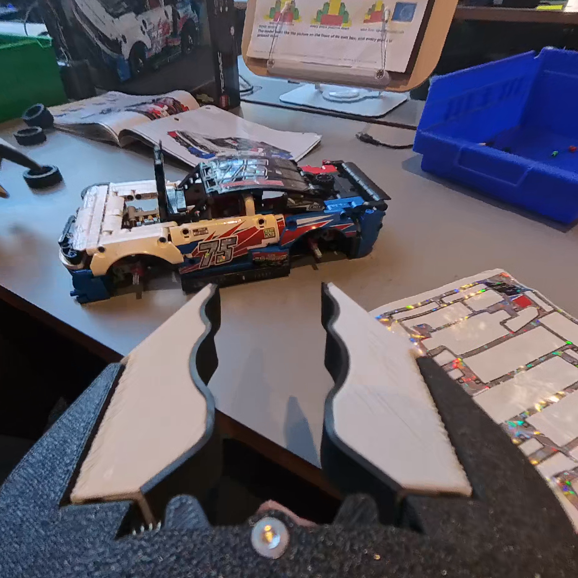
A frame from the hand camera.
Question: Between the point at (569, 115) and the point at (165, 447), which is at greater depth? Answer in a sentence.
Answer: Comparing the point at (569, 115) with the point at (165, 447), the object at greater depth is the point at (569, 115).

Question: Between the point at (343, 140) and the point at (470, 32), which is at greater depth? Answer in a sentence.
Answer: Comparing the point at (343, 140) with the point at (470, 32), the object at greater depth is the point at (470, 32).

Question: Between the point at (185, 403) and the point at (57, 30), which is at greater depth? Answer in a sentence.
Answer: Comparing the point at (185, 403) with the point at (57, 30), the object at greater depth is the point at (57, 30).

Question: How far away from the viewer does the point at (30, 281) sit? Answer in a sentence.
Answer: The point at (30, 281) lies at roughly 30.2 cm from the camera.

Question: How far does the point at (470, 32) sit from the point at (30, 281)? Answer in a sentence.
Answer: The distance from the point at (30, 281) to the point at (470, 32) is 193.9 cm.

